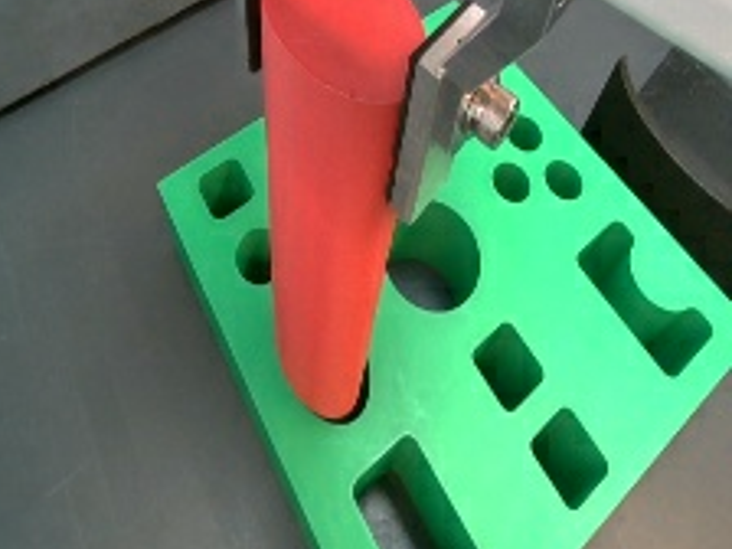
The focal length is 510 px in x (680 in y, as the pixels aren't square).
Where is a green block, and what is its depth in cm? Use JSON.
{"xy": [599, 397], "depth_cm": 24.1}
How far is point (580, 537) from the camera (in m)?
0.215
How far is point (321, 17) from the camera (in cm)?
12.9
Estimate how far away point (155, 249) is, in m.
0.327
